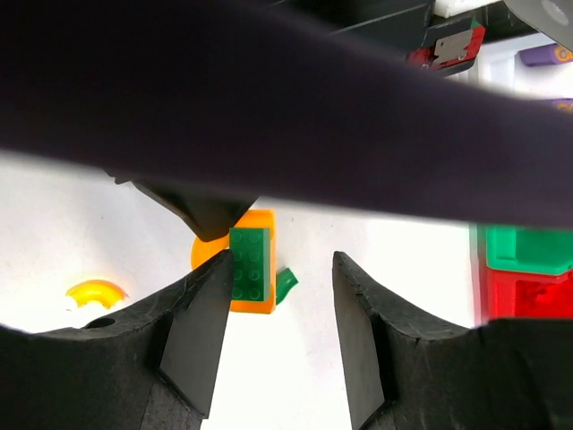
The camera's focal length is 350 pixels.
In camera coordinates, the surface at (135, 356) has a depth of 0.060 m.
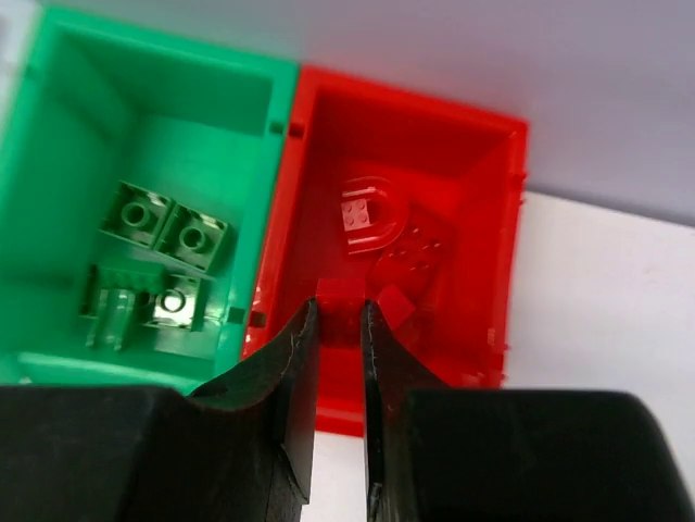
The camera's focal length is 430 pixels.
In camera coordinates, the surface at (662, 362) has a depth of 0.295 m.
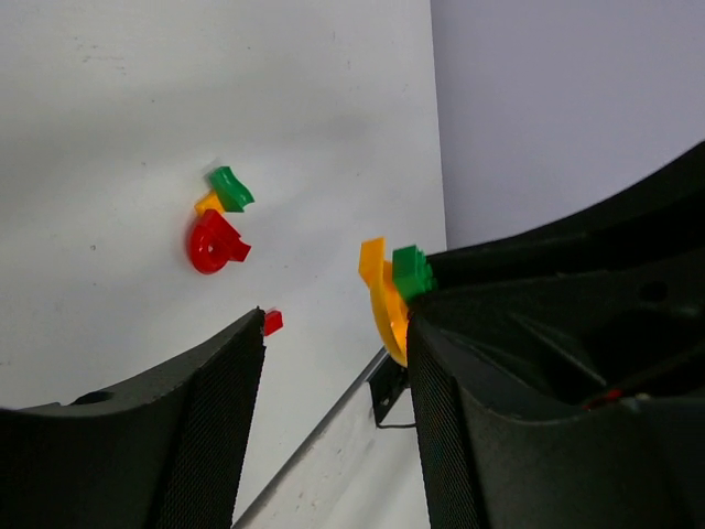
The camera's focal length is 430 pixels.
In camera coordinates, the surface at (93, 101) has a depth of 0.253 m.
